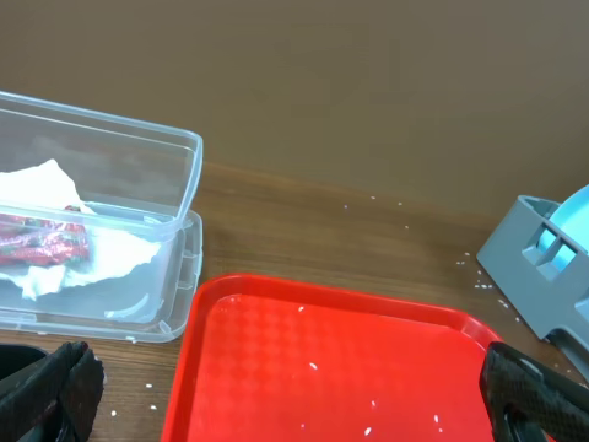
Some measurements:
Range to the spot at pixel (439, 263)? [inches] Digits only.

20.5

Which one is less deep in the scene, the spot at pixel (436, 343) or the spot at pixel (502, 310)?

spot at pixel (436, 343)

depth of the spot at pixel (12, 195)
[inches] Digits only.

13.4

